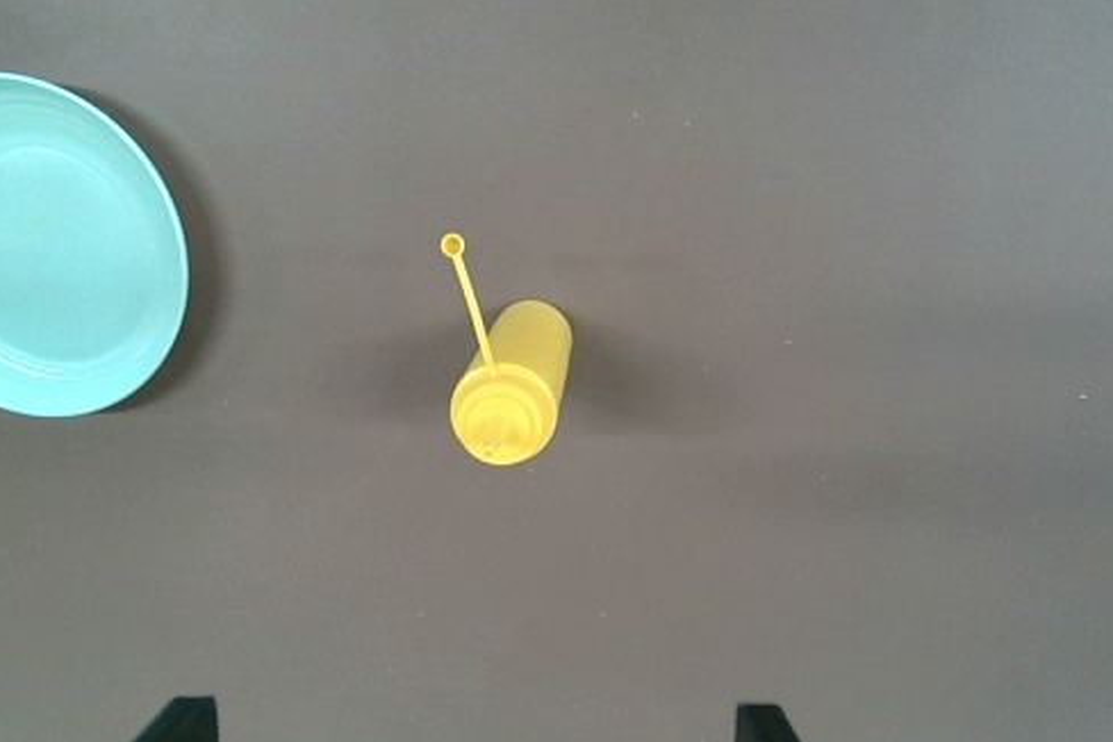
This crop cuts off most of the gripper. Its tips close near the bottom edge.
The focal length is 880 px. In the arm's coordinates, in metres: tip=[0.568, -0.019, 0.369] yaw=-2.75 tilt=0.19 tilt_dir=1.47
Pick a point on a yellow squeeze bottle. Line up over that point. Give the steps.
Yellow squeeze bottle: pixel (508, 392)
Spot straight below the gripper: (564, 370)
Error right in the image: about -0.021 m
Error up in the image: about 0.002 m
Image right, in the arm's axes = (cos(yaw), sin(yaw)) = (cos(-2.75), sin(-2.75)) = (-0.924, -0.382)
Image up, in the arm's axes = (-sin(yaw), cos(yaw)) = (0.382, -0.924)
Move = error right * image right + error up * image up = -0.021 * (-0.924, -0.382) + 0.002 * (0.382, -0.924) = (0.020, 0.006) m
New position = tip + move = (0.568, -0.019) + (0.020, 0.006) = (0.588, -0.013) m
Length of the move = sqrt(0.020^2 + 0.006^2) = 0.021 m
Lined up already (within 0.02 m)? 0.021 >= 0.02, so no
